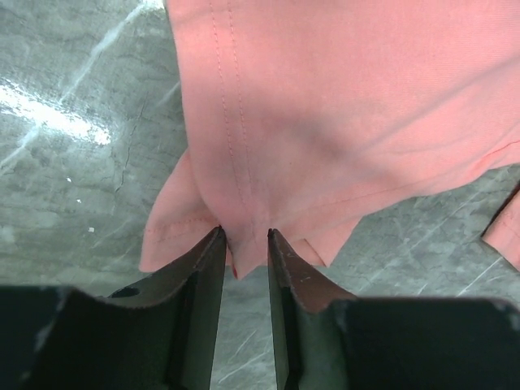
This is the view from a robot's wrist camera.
With 0.016 m more along my pointing direction, would I still be short of the pink cloth near [331, 111]?
Answer:
yes
Which direction, left or right, aligns the end effector with the pink cloth near [331, 111]?
Answer:
Looks like right.
